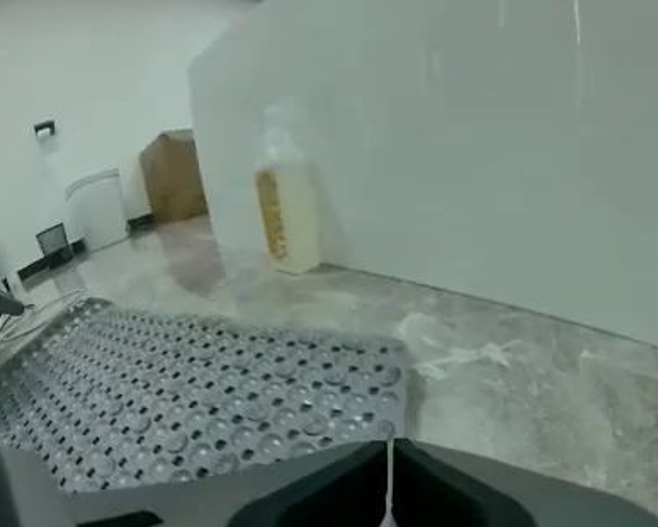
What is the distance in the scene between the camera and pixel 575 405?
0.14 meters

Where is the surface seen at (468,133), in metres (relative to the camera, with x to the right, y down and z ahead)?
(0.167, -0.175, 0.289)

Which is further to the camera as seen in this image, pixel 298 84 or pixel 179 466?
pixel 298 84

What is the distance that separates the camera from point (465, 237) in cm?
33.7

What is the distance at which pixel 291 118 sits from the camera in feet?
1.56

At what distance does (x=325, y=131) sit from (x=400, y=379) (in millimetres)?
410

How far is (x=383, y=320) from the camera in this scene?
331 millimetres

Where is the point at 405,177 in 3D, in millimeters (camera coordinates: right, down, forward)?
(109, -131, 372)

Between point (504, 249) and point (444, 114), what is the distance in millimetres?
198

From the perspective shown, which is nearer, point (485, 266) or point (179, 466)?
point (179, 466)

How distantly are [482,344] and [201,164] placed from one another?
897 mm

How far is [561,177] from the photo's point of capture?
8.88 inches

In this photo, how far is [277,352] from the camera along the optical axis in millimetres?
289

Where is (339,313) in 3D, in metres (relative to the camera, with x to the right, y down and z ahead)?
(0.013, 0.071, 0.363)

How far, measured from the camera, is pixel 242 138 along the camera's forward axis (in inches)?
23.70

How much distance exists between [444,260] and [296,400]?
0.954ft

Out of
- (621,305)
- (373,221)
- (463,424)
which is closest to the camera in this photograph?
(463,424)

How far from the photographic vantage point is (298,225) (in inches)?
19.65

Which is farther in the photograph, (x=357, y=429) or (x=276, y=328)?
(x=276, y=328)

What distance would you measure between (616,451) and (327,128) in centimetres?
56.4

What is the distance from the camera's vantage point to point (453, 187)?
327 mm

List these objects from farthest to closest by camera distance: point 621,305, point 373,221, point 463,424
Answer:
point 373,221
point 621,305
point 463,424

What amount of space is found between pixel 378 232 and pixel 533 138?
27.1 cm
